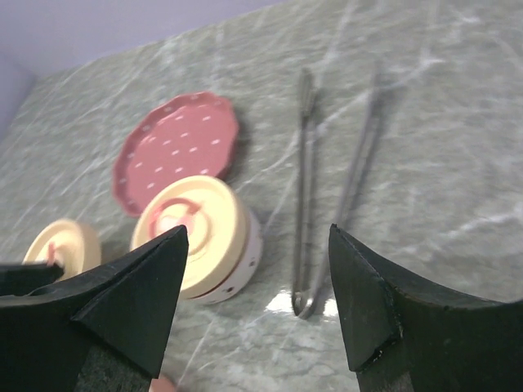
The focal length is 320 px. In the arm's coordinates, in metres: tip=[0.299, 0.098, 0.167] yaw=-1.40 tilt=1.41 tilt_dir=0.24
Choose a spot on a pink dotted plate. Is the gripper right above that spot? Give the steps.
Pink dotted plate: pixel (184, 139)
Going straight down, the gripper lands at: (338, 300)
Error right in the picture ≈ -0.186 m
Error up in the picture ≈ 0.226 m
Picture right, in the arm's axes = (cos(yaw), sin(yaw)) = (cos(-1.40), sin(-1.40)) = (0.170, -0.985)
Picture up, in the arm's axes = (-sin(yaw), cos(yaw)) = (0.985, 0.170)
Move = error right * picture right + error up * picture up = -0.186 * (0.170, -0.985) + 0.226 * (0.985, 0.170) = (0.191, 0.222) m
Target = tip + move = (0.299, 0.098) + (0.191, 0.222) = (0.490, 0.320) m
Distance to move = sqrt(0.191^2 + 0.222^2) = 0.293 m
Lined up (within 0.02 m)? 0.293 >= 0.02, so no
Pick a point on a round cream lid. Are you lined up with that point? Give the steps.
Round cream lid: pixel (202, 203)
Going straight down, the gripper lands at: (338, 300)
Error right in the picture ≈ -0.108 m
Error up in the picture ≈ 0.087 m
Picture right, in the arm's axes = (cos(yaw), sin(yaw)) = (cos(-1.40), sin(-1.40)) = (0.170, -0.985)
Picture up, in the arm's axes = (-sin(yaw), cos(yaw)) = (0.985, 0.170)
Move = error right * picture right + error up * picture up = -0.108 * (0.170, -0.985) + 0.087 * (0.985, 0.170) = (0.067, 0.121) m
Target = tip + move = (0.299, 0.098) + (0.067, 0.121) = (0.366, 0.219) m
Distance to move = sqrt(0.067^2 + 0.121^2) = 0.138 m
Lined up (within 0.02 m)? 0.138 >= 0.02, so no
